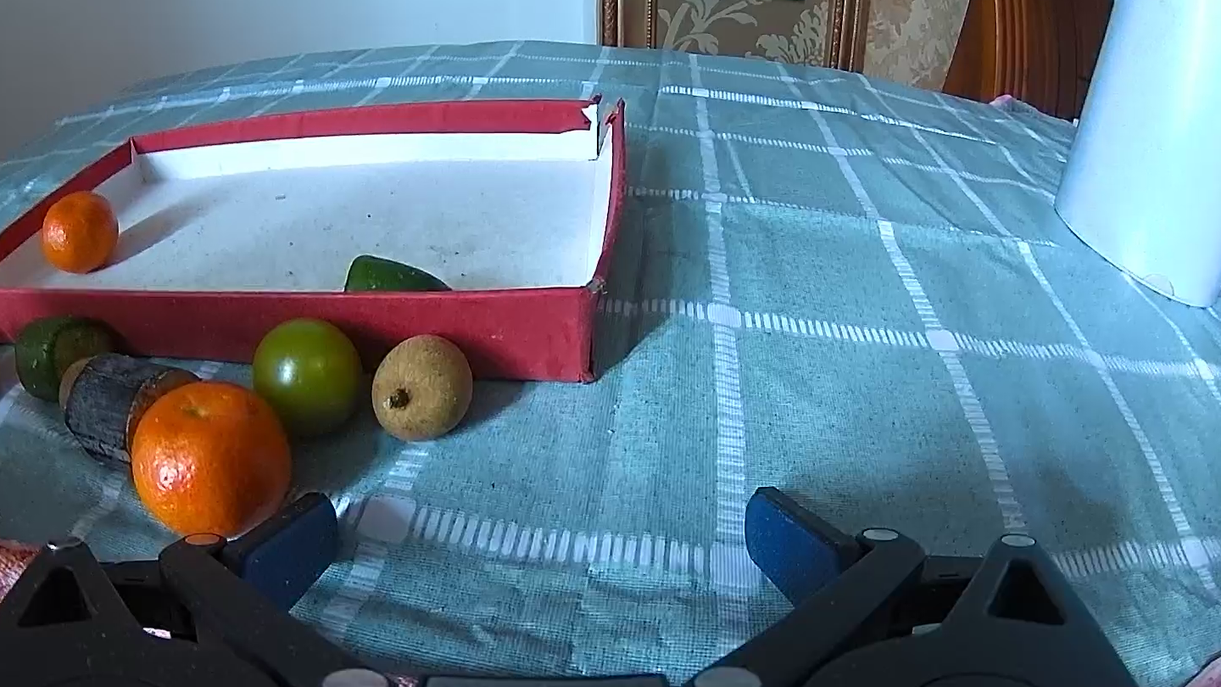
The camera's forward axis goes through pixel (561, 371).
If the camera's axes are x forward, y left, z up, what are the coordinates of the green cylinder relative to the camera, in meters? 0.178, 0.172, -0.002
